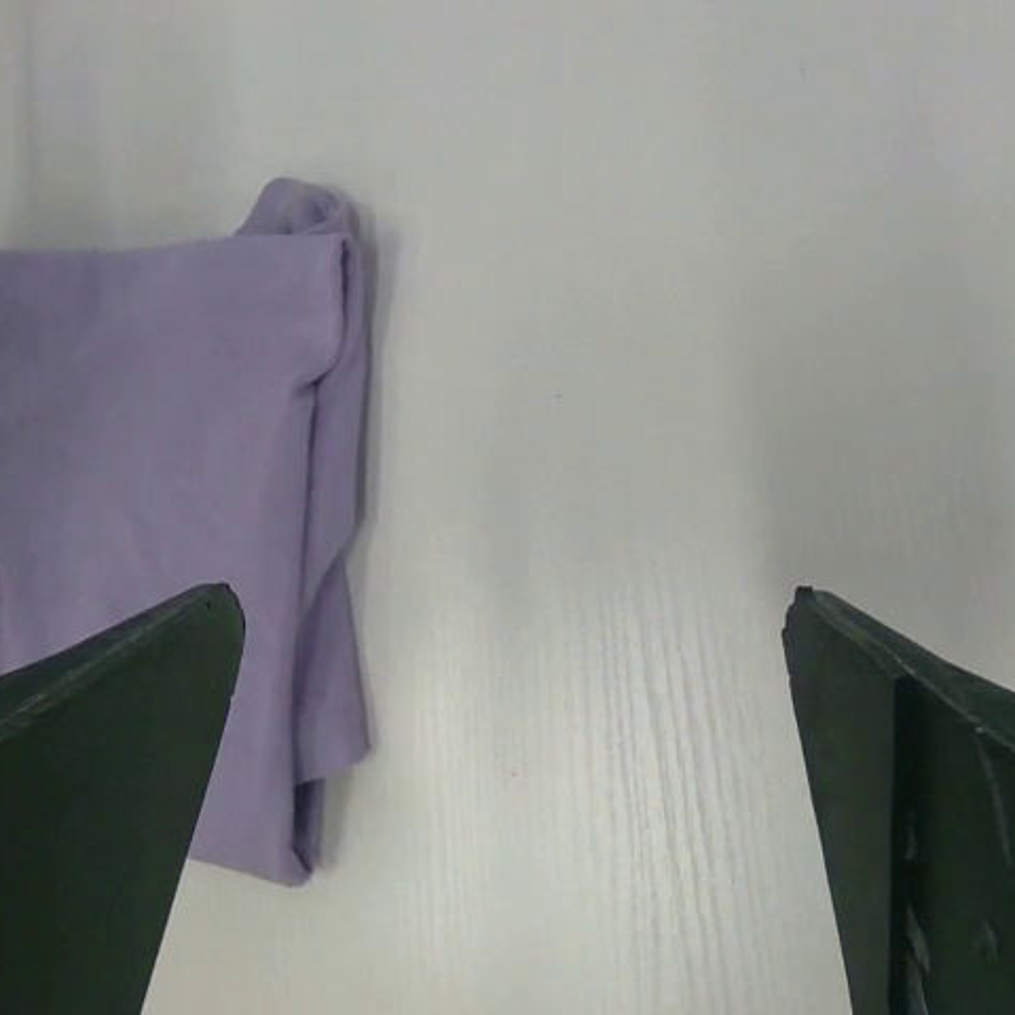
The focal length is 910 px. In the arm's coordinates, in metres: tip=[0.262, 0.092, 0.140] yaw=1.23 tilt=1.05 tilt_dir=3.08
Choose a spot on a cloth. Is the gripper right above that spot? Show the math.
Cloth: at (132, 381)
Going straight down, the gripper lands at: (714, 608)
Offset right in the picture ≈ -0.212 m
Offset up in the picture ≈ 0.087 m
Picture right, in the arm's axes = (cos(yaw), sin(yaw)) = (cos(1.23), sin(1.23)) = (0.334, 0.942)
Picture up, in the arm's axes = (-sin(yaw), cos(yaw)) = (-0.942, 0.334)
Move = offset right × picture right + offset up × picture up = -0.212 × (0.334, 0.942) + 0.087 × (-0.942, 0.334) = (-0.153, -0.171) m
New position = tip + move = (0.262, 0.092) + (-0.153, -0.171) = (0.109, -0.079) m
Distance to move = √((-0.153)² + (-0.171)²) = 0.229 m
Lined up (within 0.02 m)? 0.229 ≥ 0.02, so no
